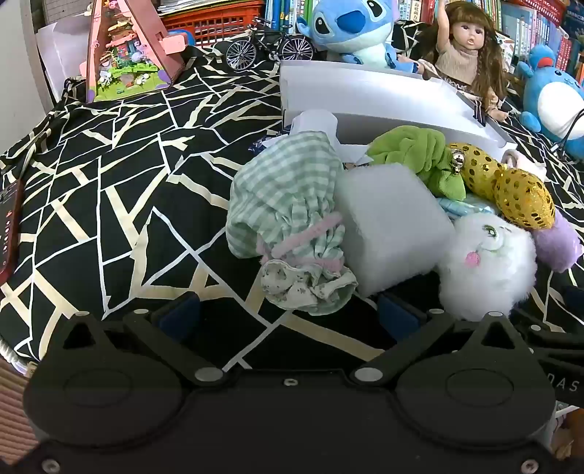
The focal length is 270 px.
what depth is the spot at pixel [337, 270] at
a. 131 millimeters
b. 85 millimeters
a.
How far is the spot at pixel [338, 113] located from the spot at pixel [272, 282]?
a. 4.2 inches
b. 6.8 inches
b.
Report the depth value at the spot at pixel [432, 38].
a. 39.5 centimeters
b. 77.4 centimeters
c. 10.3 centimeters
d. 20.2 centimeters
a.
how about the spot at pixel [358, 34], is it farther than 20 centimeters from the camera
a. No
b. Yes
b.
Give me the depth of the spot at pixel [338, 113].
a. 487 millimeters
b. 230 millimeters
b.
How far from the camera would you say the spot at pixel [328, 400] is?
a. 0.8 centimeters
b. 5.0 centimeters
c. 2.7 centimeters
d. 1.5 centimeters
b.
